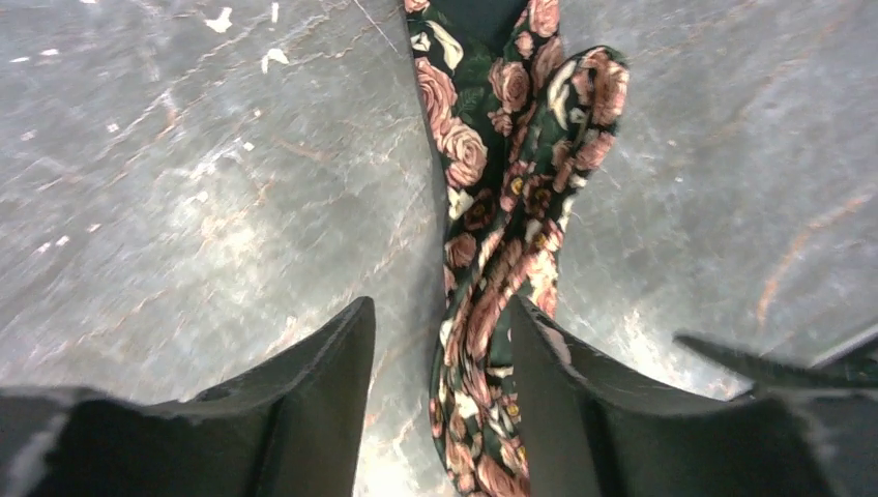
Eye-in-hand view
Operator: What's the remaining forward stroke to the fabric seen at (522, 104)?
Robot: 116 millimetres.
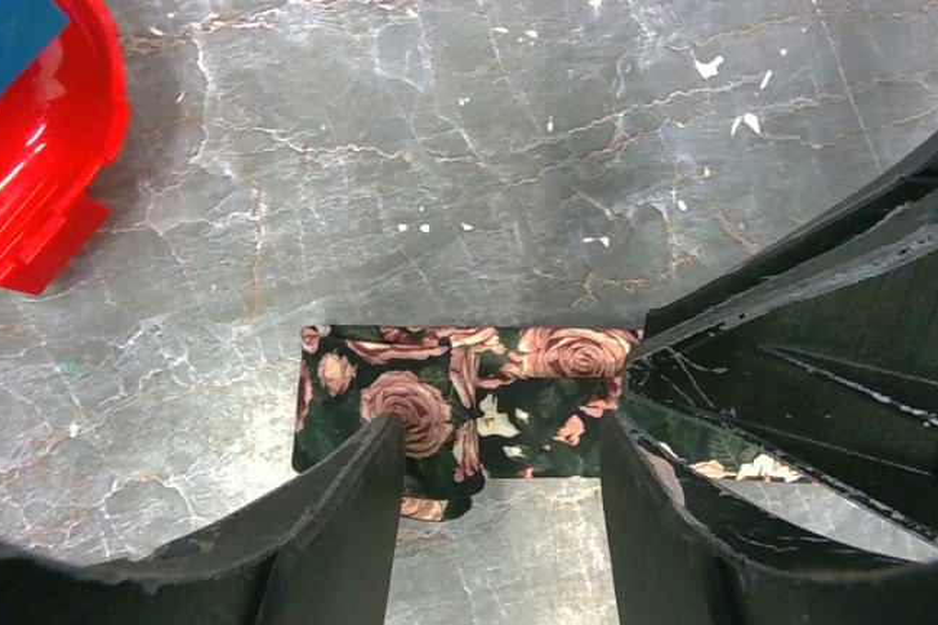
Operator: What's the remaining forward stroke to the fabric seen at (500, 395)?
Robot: 35 millimetres.
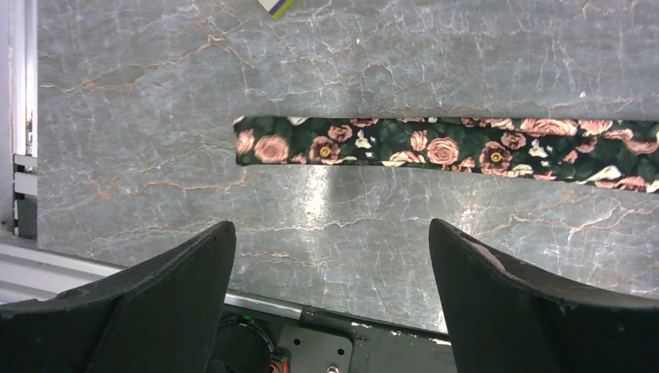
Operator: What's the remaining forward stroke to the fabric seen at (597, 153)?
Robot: 92 millimetres.
